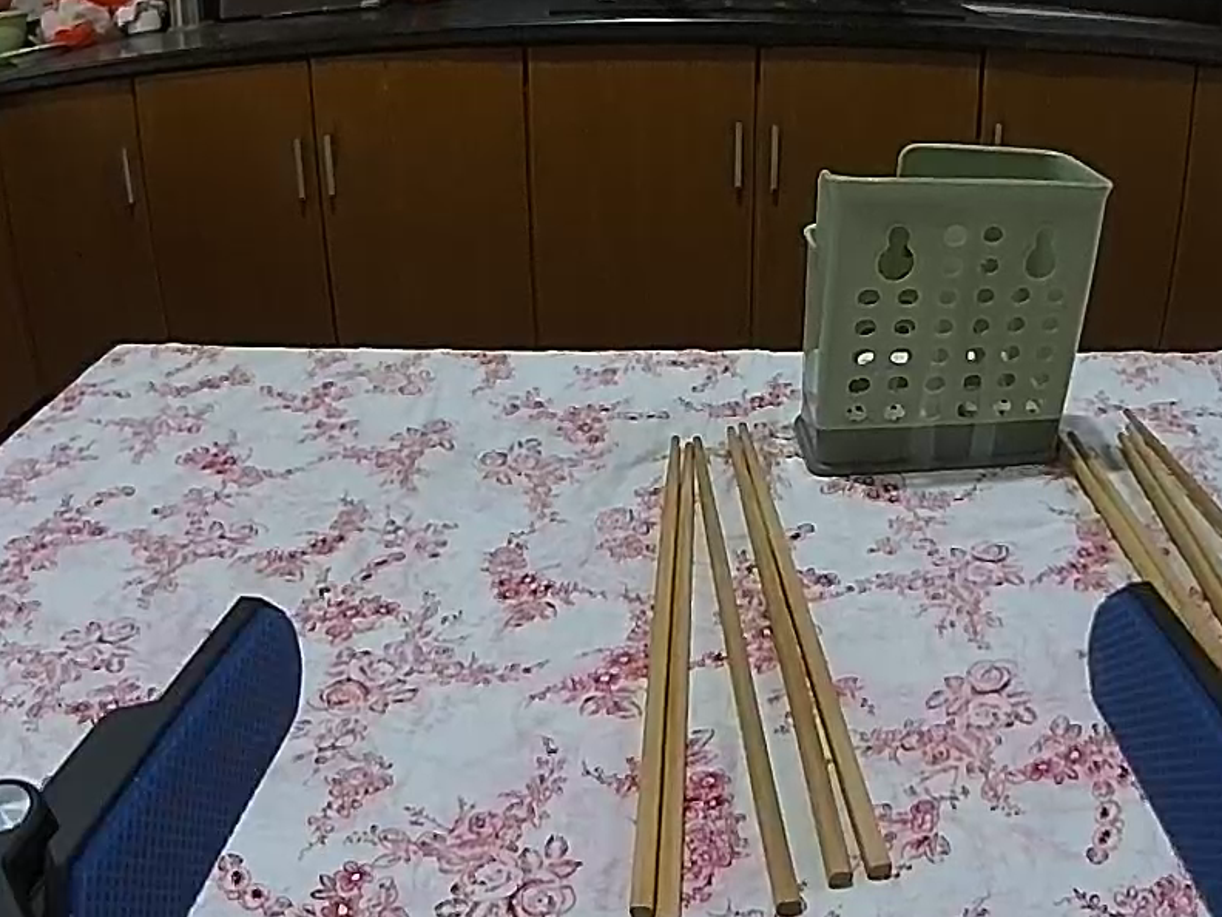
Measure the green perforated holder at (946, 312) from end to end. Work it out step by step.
True span ≈ 15.9 cm
Endpoints: (943, 470), (962, 143)
Span in pixels = sqrt((962 - 943)^2 + (470 - 143)^2) = 328 px
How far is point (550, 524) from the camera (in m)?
0.40
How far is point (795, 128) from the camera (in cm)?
155.2
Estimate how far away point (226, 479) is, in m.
0.42
